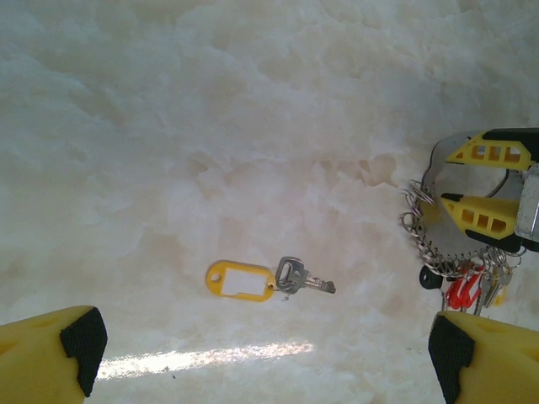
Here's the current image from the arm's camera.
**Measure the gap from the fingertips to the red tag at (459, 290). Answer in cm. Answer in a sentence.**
I estimate 28.6 cm.

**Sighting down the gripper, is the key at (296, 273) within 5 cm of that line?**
no

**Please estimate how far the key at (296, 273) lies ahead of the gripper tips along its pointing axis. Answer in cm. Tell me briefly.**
About 12.3 cm.

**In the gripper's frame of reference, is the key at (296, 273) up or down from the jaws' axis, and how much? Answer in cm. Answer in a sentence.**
In the gripper's frame, the vertical correction needed to align with the key at (296, 273) is 7.7 cm down.

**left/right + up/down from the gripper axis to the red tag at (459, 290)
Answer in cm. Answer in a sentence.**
Go 18.2 cm to the right and 13.6 cm down.

